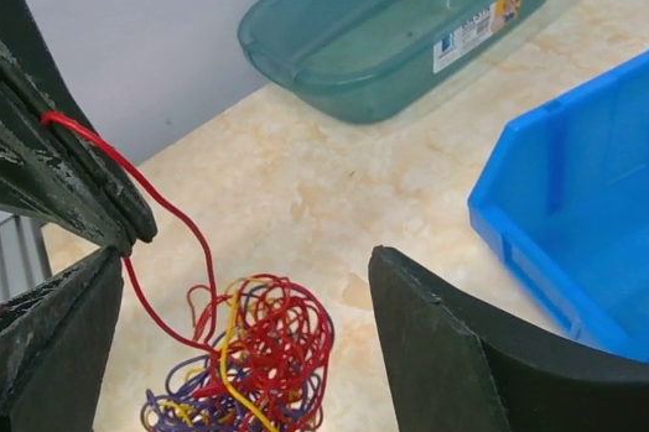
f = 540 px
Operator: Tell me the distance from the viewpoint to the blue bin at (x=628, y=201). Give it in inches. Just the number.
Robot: 16.1
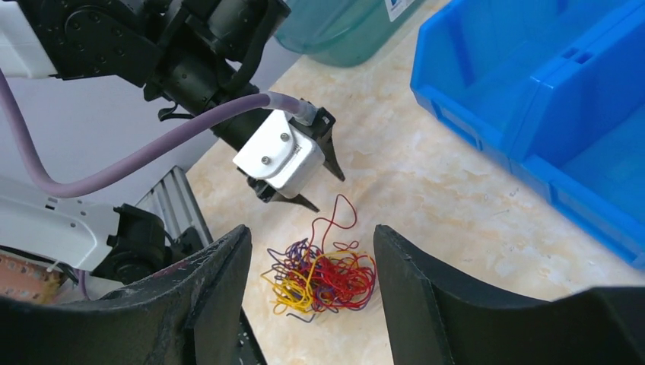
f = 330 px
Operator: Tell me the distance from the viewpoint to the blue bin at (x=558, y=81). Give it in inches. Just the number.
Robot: 9.1
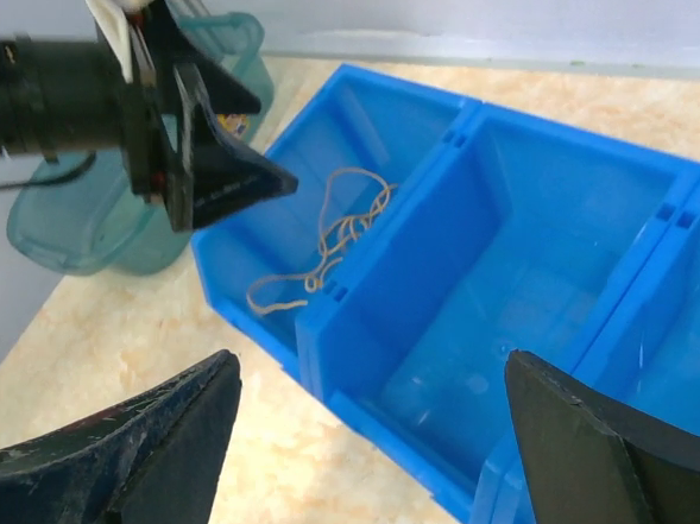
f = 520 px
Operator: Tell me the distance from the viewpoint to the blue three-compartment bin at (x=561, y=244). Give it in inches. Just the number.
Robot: 16.1
